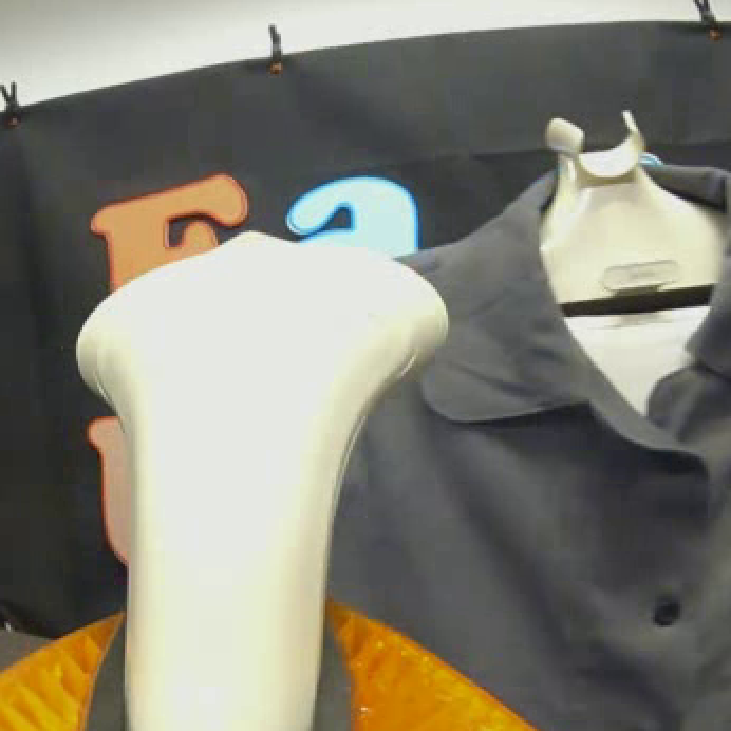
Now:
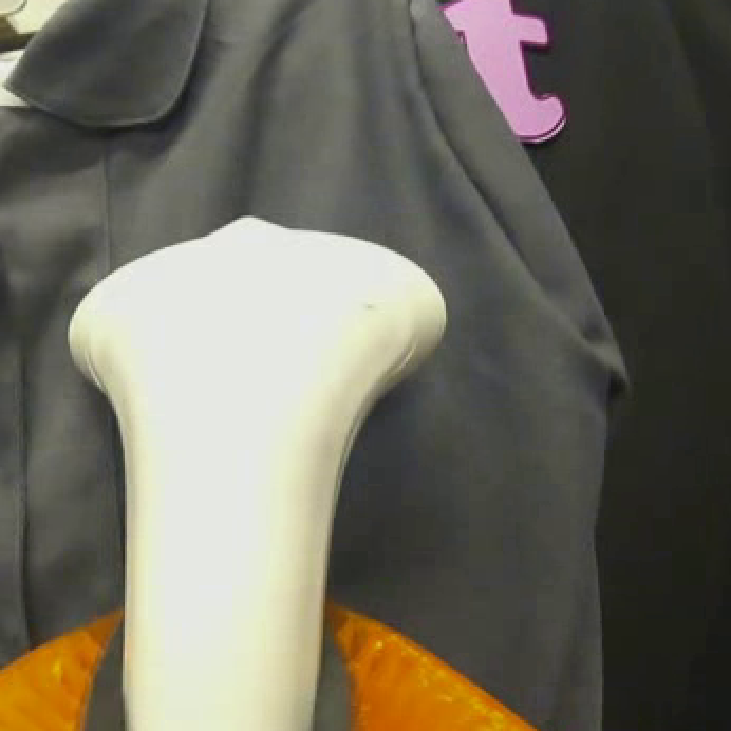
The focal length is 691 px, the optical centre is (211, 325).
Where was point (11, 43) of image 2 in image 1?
[659, 302]
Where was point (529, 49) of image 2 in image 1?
out of view
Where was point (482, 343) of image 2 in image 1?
out of view
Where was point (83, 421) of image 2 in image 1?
out of view
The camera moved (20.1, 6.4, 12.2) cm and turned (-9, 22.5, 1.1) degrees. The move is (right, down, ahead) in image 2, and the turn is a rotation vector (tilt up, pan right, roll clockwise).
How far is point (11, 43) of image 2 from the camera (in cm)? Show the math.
In image 1: (659, 302)
Lens distortion: too large to triangulate
Depth by eye ~ 28.3 cm
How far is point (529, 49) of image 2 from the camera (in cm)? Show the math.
In image 1: out of view, so can't triangulate
Depth by eye ~ 90.6 cm
